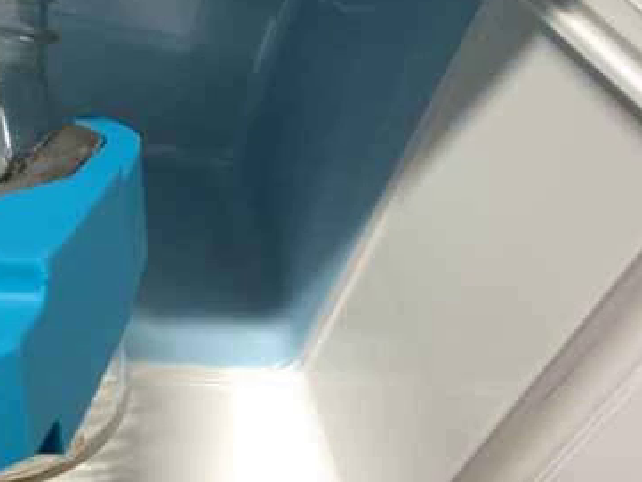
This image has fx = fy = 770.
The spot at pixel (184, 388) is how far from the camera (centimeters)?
25.1 cm or so.
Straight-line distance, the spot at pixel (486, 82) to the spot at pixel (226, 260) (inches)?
5.0 in
